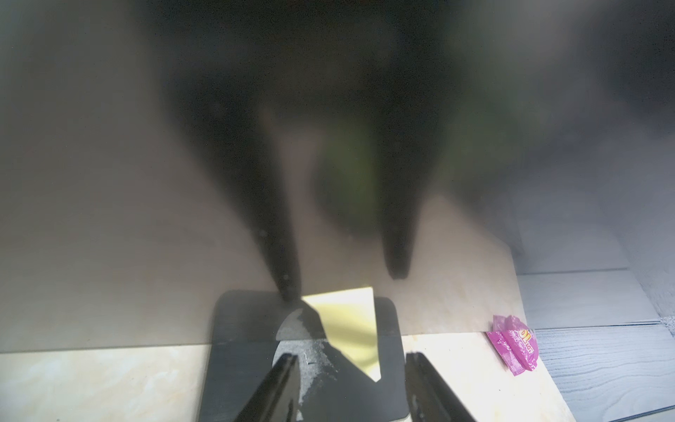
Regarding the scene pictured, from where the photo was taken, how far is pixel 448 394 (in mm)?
68

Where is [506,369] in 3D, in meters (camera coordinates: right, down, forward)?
(0.321, 0.276, 0.463)

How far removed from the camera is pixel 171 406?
204 mm

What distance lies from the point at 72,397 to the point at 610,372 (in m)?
0.88

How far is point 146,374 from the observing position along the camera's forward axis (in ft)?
0.67

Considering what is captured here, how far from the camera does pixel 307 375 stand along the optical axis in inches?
10.24

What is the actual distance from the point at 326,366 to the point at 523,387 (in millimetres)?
452

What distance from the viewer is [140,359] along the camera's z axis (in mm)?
206

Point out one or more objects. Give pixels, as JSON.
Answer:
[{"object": "yellow sticky note", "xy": [347, 320]}]

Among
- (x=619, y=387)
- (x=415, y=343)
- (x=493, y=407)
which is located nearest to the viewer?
(x=415, y=343)

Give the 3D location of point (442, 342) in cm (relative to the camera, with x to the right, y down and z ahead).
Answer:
(17.1, 19.7, 40.5)

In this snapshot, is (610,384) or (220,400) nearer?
(220,400)

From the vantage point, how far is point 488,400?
1.326 ft

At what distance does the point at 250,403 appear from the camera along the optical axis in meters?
0.06

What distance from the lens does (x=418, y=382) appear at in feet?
0.24

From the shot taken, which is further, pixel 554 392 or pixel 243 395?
pixel 554 392

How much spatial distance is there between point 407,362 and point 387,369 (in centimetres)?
25.4

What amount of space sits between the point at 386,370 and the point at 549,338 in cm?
54.1
